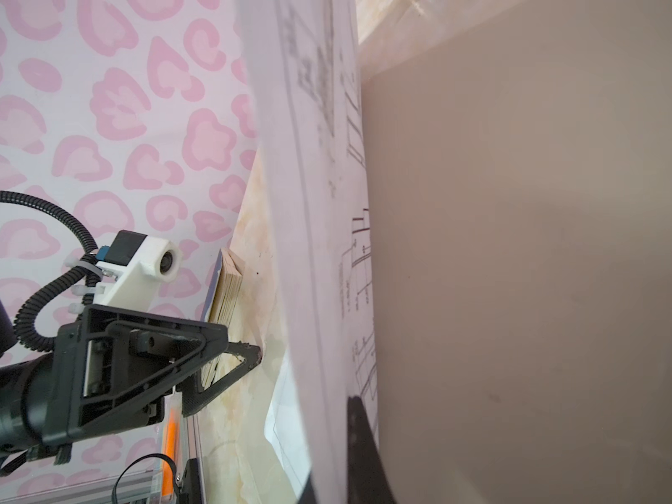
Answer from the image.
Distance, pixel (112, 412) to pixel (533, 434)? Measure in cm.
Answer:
20.0
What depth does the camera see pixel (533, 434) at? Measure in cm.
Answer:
8.6
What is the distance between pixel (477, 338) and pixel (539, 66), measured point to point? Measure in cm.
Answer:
10.0
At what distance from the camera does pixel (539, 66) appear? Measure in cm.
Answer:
10.5
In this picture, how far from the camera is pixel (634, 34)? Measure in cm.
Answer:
8.3
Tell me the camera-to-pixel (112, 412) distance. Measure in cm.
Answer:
15.8
